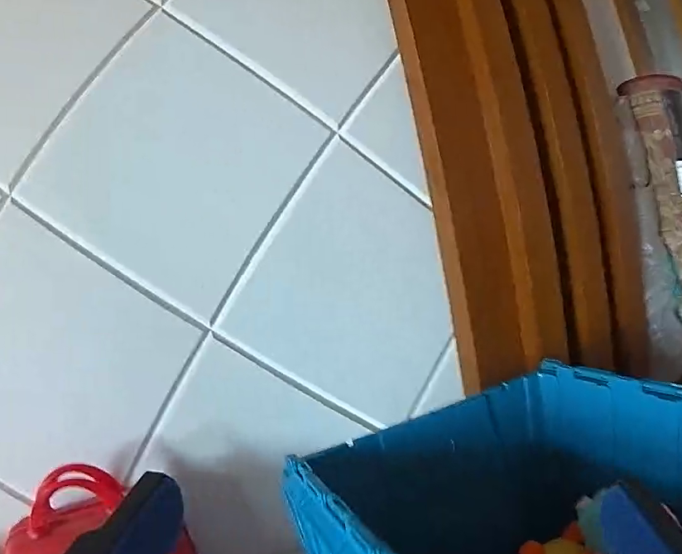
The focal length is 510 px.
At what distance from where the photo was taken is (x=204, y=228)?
2.678ft

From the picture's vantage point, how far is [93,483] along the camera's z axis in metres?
0.663

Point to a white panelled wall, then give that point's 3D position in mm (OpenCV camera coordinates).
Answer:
[100,186], at (-387, -151, 750)

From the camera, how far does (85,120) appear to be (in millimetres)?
737

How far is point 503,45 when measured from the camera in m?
0.879

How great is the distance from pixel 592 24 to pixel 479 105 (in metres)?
0.723

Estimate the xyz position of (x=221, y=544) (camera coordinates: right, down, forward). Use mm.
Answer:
(-222, 464, 797)

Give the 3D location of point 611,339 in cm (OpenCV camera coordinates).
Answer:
(59.0, 12.6, 100.1)

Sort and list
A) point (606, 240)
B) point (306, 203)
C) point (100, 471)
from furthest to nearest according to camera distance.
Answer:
point (606, 240), point (306, 203), point (100, 471)

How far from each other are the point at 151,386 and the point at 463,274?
56.1cm

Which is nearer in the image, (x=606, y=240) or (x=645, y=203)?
(x=606, y=240)

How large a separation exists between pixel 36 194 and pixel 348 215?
21.45 inches

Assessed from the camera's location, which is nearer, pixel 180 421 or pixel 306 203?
pixel 180 421

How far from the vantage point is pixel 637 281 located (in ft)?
3.399

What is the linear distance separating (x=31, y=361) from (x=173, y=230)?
0.314 m

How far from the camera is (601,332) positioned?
975 mm

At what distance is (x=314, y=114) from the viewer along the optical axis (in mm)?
894

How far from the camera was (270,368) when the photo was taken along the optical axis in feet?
2.798

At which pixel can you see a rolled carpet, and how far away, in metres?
[679,236], 1.117 metres

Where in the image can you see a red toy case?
[90,519]
